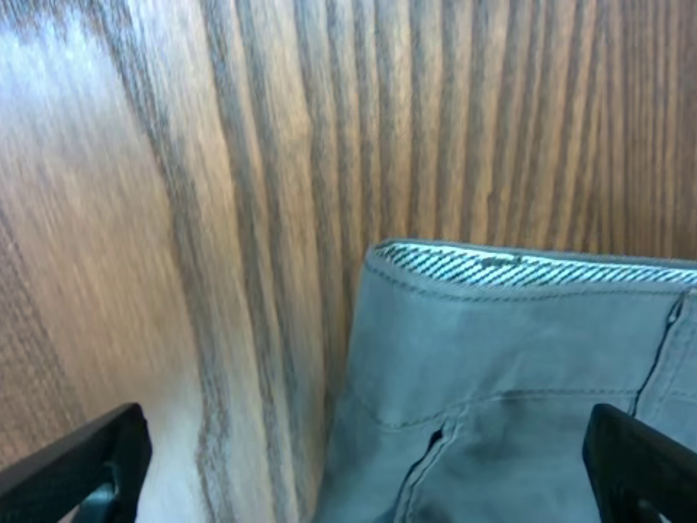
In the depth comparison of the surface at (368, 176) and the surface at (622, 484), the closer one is the surface at (622, 484).
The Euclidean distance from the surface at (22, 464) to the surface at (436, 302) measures 0.087m.
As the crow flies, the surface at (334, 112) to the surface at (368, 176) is 0.018m.
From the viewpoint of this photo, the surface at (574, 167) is 0.120m away.
